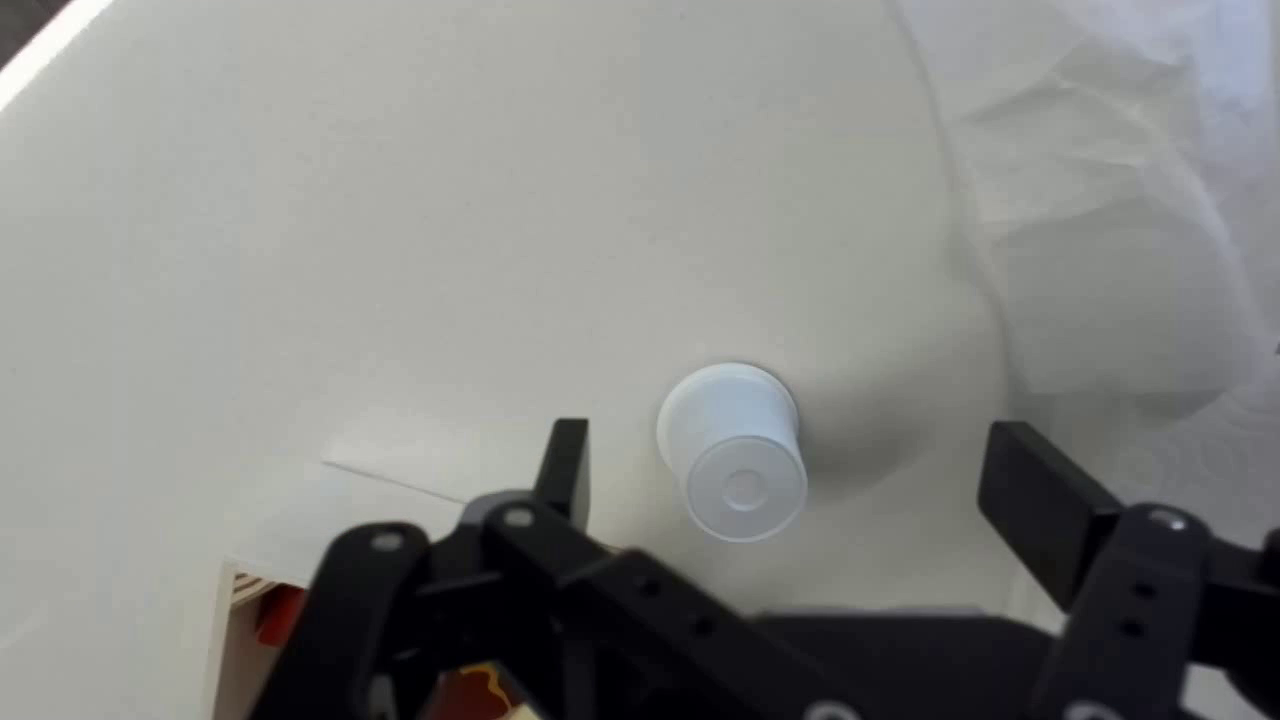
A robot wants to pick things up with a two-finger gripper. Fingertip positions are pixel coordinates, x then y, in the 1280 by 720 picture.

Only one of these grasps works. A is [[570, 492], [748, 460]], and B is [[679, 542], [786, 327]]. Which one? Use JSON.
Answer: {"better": "B", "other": "finger_hits_object"}

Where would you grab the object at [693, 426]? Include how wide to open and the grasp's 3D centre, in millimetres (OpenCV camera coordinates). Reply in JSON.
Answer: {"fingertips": [[639, 452], [823, 421]], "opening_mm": 61, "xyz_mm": [28, 24, 240]}

